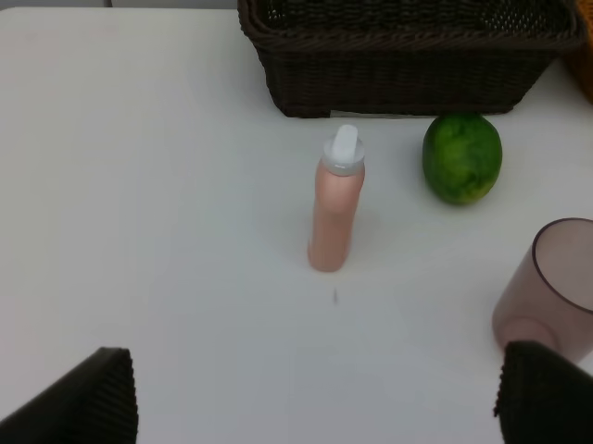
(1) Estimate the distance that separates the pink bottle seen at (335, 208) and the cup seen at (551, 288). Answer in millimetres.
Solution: Estimated: 137 millimetres.
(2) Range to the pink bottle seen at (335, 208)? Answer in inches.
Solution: The pink bottle seen at (335, 208) sits about 14.6 inches away.
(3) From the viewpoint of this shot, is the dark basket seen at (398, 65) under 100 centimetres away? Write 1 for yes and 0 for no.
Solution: 1
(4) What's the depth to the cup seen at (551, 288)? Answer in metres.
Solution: About 0.320 metres.
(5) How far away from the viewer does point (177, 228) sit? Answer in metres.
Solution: Point (177, 228) sits about 0.449 metres away.
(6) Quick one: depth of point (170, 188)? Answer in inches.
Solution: 18.6 inches.
